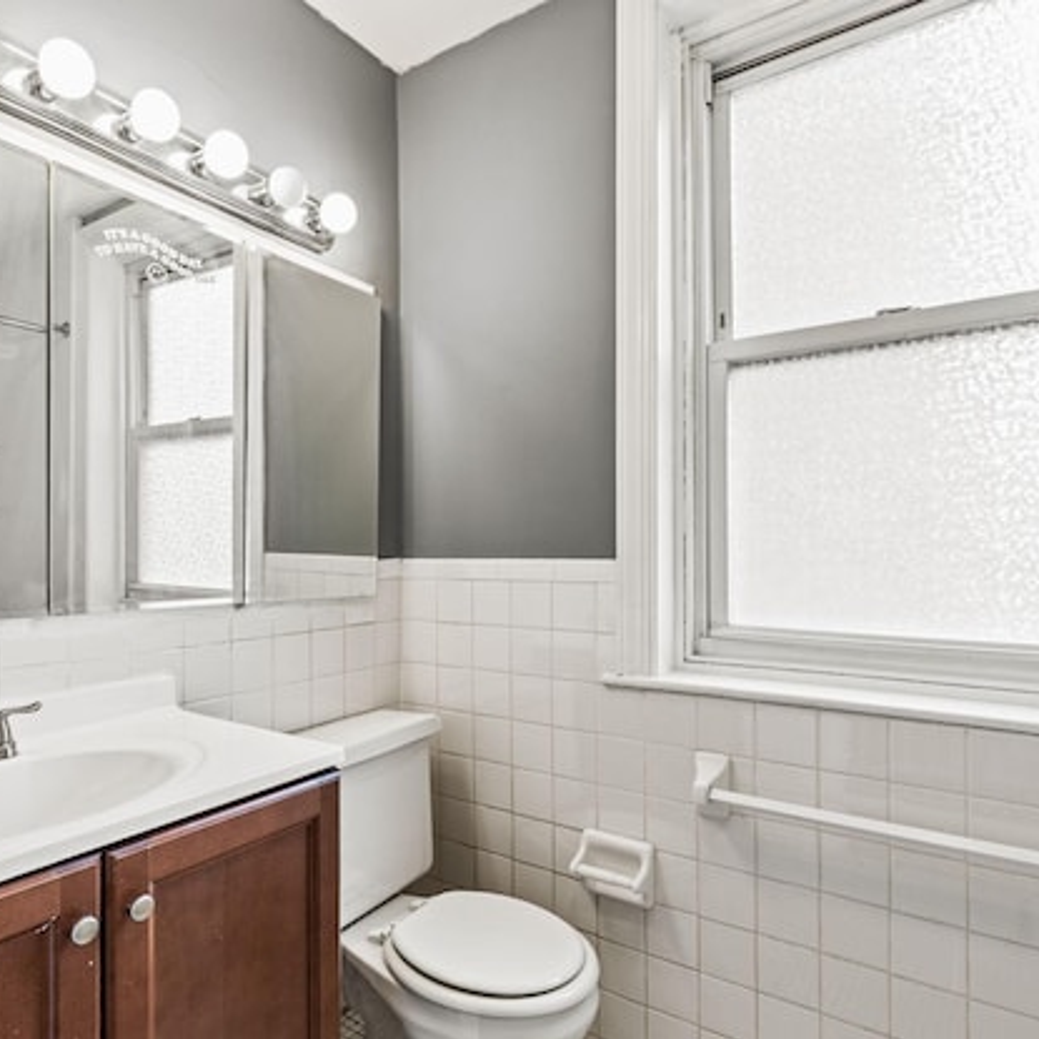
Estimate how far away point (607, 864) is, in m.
1.671
